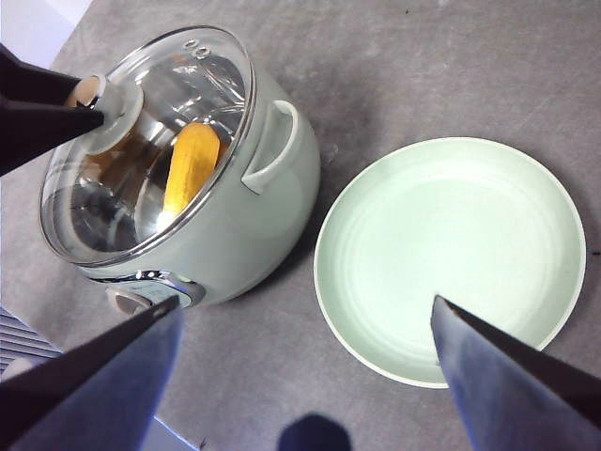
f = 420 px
Relative to point (226, 227), point (399, 116) is further back by 0.097 m.
Relative to point (351, 367), point (391, 115) is further back by 0.086 m.
Relative to point (516, 325), point (541, 39) is further back by 0.088 m.
The distance separating point (399, 116) and point (351, 367) is roughly 0.247 m.
Point (477, 119) sits 0.384 m from the camera.
The 3D distance between point (477, 119) and point (516, 325) comes to 0.187 m.
The distance separating point (391, 115) and point (541, 39) is roughly 0.146 m.
